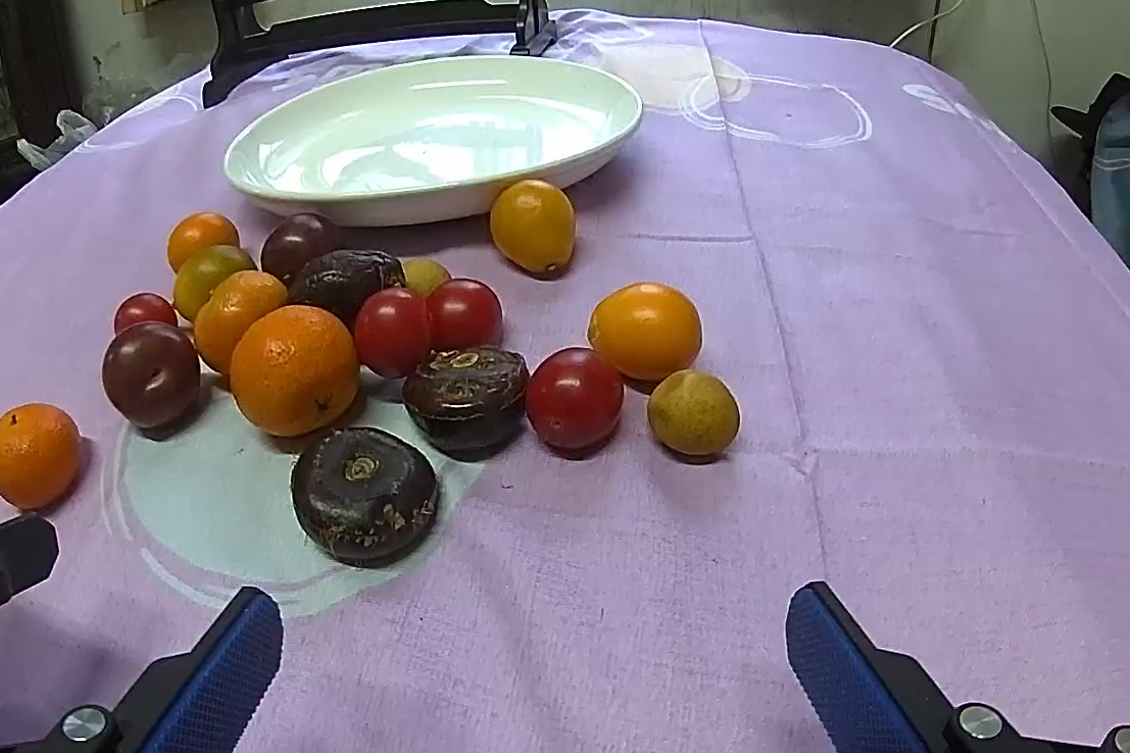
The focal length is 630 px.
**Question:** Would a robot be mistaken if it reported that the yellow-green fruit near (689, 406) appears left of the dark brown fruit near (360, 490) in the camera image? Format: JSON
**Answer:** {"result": "yes"}

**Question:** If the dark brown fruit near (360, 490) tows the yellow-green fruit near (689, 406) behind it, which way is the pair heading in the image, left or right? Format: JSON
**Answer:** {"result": "left"}

